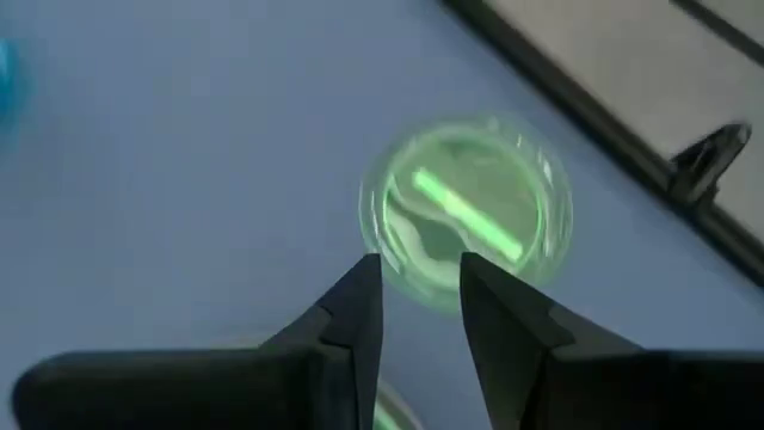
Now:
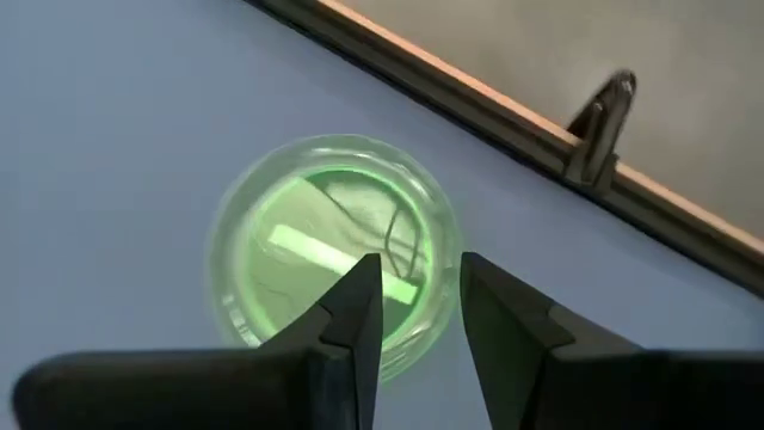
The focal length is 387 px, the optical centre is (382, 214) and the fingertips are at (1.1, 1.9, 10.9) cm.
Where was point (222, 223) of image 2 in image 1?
[380, 157]
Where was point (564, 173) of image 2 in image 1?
[668, 191]
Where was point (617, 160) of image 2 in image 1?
[716, 193]
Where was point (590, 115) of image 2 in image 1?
[699, 150]
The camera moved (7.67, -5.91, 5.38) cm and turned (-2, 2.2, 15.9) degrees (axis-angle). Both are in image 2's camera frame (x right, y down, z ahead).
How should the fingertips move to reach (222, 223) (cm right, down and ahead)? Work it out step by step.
In image 1: (380, 157)
Lens distortion: small
Corrected for the turn = (380, 157) rotated by (2, -2.2, -15.9) degrees = (348, 148)
Shift in x = 348 − 222 = 126 px
Pixels from centre = 348 − 382 = -34 px
Depth = (focal length × move right − pixels from centre × move ahead) / shift = (387 × 7.67 − (-34) × 5.38) / 126 = (2968.29 − (-182.92)) / 126 = 3151.21 / 126 = 25.0 cm
Right of the camera = (x − centre x) × depth / focal length = (222 − 382) × 25.0 / 387 = -10.3 cm
Down from the camera = (y − centre y) × depth / focal length = (223 − 214) × 25.0 / 387 = 0.6 cm
Offset = (right, down, depth) − fingertips = (-10.3, 0.6, 25.0) − (1.1, 1.9, 10.9) = (-11.4, -1.3, 14.1) cm
Between the fingers? no
